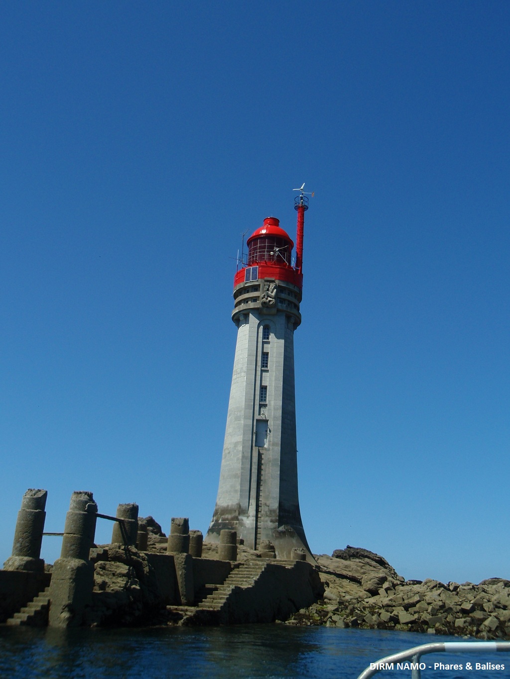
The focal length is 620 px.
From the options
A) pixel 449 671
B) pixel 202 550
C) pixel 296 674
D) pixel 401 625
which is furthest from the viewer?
pixel 202 550

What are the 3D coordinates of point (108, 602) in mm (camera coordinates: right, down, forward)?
(-5772, 10384, 24547)

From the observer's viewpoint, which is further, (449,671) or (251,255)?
(251,255)

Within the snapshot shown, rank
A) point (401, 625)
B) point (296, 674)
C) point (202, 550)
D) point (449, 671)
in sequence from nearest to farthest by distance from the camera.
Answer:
1. point (296, 674)
2. point (449, 671)
3. point (401, 625)
4. point (202, 550)

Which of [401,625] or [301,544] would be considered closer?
[401,625]

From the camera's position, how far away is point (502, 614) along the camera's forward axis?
3250cm

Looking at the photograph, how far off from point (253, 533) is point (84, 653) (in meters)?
24.1

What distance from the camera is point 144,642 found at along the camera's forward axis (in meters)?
21.2

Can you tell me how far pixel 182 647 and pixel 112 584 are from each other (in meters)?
5.56

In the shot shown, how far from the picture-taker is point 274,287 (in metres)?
47.1

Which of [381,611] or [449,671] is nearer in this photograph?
[449,671]

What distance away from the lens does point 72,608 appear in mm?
22844

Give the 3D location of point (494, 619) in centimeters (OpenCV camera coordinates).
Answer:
(1182, 1383, 3070)

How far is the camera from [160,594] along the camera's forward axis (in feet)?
90.1

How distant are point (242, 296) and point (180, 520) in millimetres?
21792

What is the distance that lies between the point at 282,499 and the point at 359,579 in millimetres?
8372

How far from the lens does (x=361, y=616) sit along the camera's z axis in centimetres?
3316

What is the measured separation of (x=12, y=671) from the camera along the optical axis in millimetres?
15586

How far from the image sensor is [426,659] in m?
21.3

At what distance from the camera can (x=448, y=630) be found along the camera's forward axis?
30859 mm

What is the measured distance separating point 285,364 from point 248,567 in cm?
1677

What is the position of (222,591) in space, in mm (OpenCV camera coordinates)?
(-1587, 12282, 30234)

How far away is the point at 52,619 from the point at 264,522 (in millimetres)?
21116
